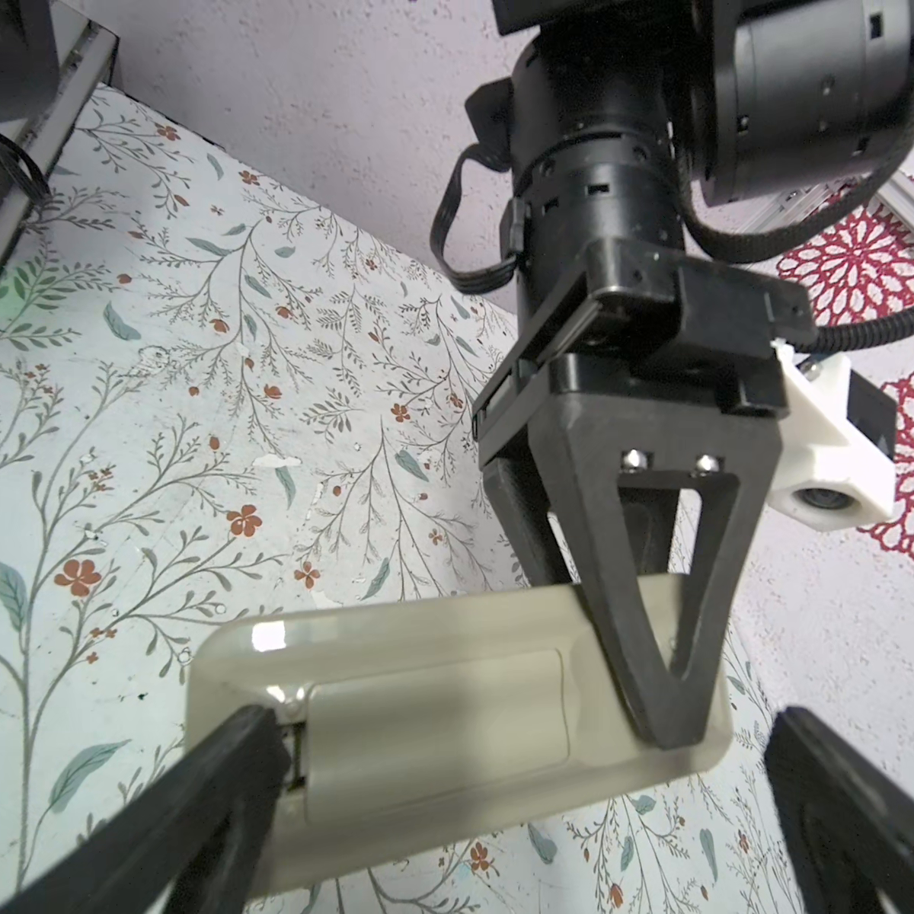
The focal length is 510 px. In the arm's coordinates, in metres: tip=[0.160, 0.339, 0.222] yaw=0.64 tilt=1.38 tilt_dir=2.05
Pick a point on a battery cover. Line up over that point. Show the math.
Battery cover: pixel (434, 724)
Spot straight below the gripper: (450, 774)
Gap right in the image ≈ -0.006 m
Gap up in the image ≈ 0.007 m
Image right, in the arm's axes = (cos(yaw), sin(yaw)) = (cos(0.64), sin(0.64)) = (0.802, 0.597)
Image up, in the arm's axes = (-sin(yaw), cos(yaw)) = (-0.597, 0.802)
Move = gap right · image right + gap up · image up = -0.006 · (0.802, 0.597) + 0.007 · (-0.597, 0.802) = (-0.009, 0.002) m
Target = tip + move = (0.160, 0.339) + (-0.009, 0.002) = (0.151, 0.341) m
Distance to move = √((-0.009)² + 0.002²) = 0.009 m
Already lined up (within 0.02 m)? 0.009 < 0.02, so yes
